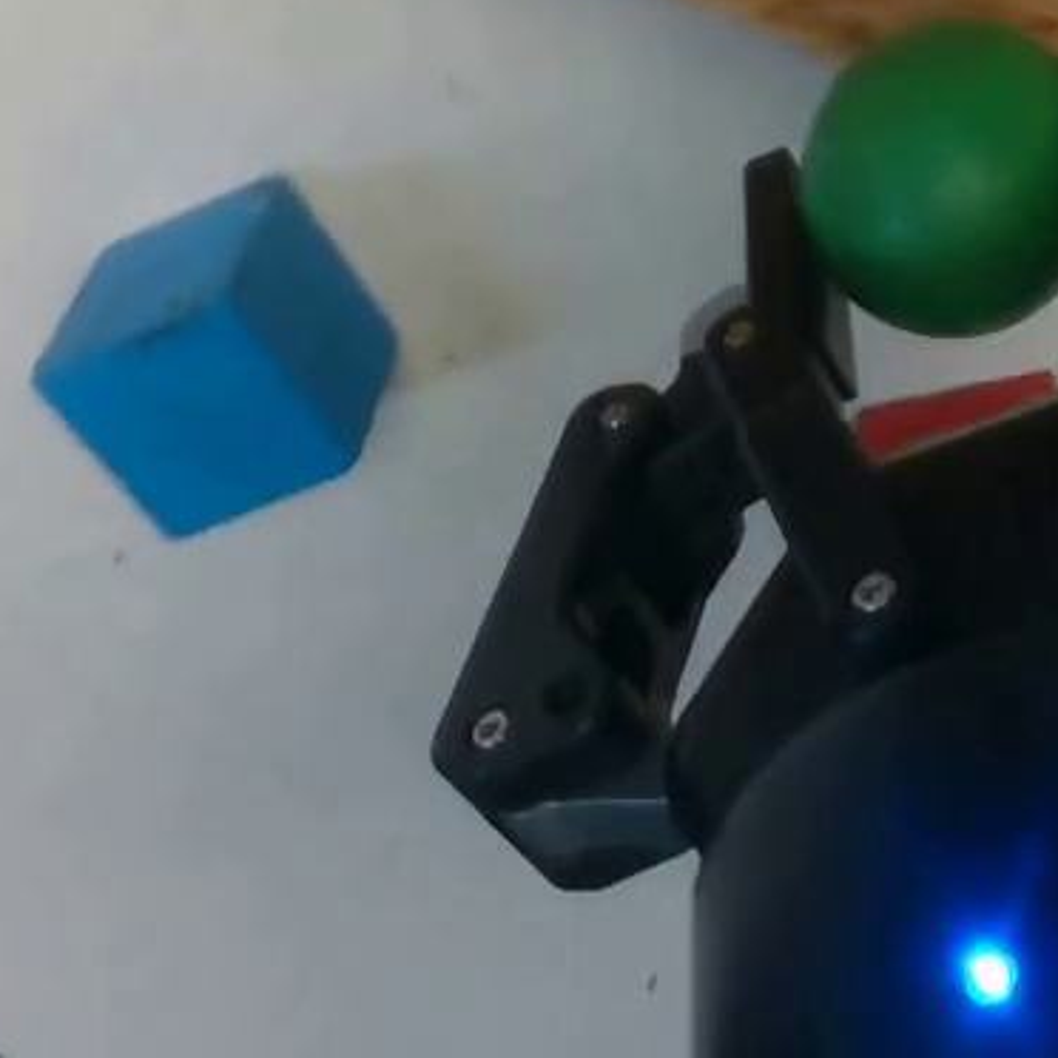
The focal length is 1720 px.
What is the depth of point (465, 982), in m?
0.563
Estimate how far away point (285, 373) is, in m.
0.355
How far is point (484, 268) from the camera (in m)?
0.396
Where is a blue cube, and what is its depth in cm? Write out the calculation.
Pixel: (220, 354)
Endpoints: (95, 452), (351, 271)
Size in pixels = sqrt((351 - 95)^2 + (452 - 271)^2) = 314 px
Actual size: about 6.7 cm
Depth = focal length * actual size / size in pixels = 1720 * 6.7 / 314 = 36.7 cm
